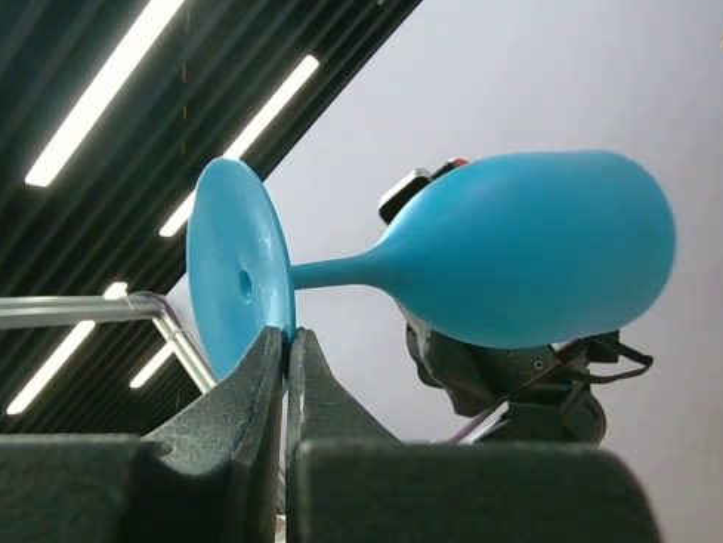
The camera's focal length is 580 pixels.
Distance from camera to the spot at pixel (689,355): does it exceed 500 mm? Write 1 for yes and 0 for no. 1
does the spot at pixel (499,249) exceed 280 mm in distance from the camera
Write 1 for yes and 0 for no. 0
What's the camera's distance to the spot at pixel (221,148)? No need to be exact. 2779 mm
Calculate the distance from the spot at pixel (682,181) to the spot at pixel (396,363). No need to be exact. 441 mm
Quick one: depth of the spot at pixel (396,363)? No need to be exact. 869 mm
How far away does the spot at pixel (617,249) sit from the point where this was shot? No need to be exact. 189 mm
